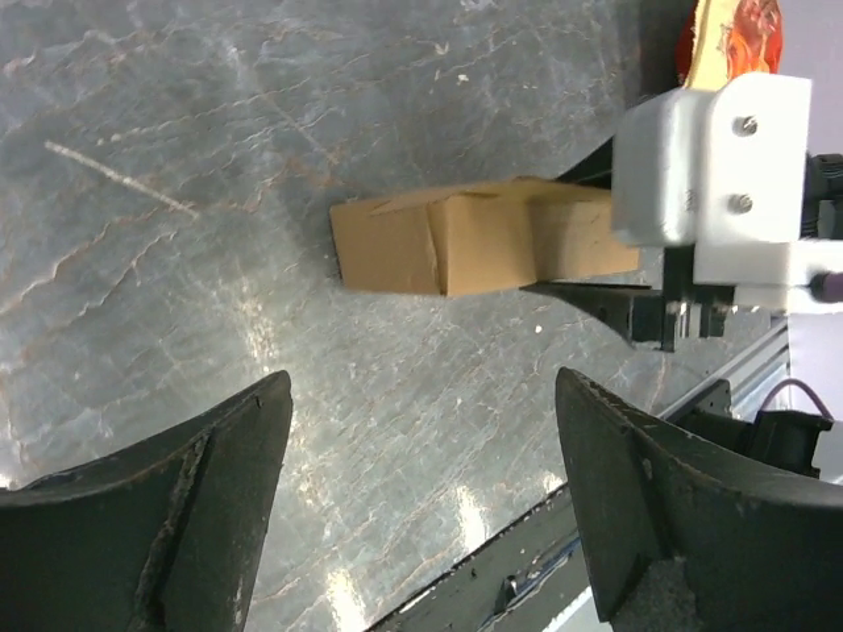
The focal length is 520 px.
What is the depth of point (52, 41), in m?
0.228
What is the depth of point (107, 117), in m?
0.242
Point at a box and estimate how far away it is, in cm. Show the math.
Position in the image: (448, 244)
Edges: (478, 183), (490, 292)
Size in pixels = sqrt((490 - 478)**2 + (292 - 183)**2) = 110 px
Actual size ~ 5.4 cm
Depth = focal length * actual size / size in pixels = 520 * 5.4 / 110 = 25.5 cm
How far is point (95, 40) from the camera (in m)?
0.237
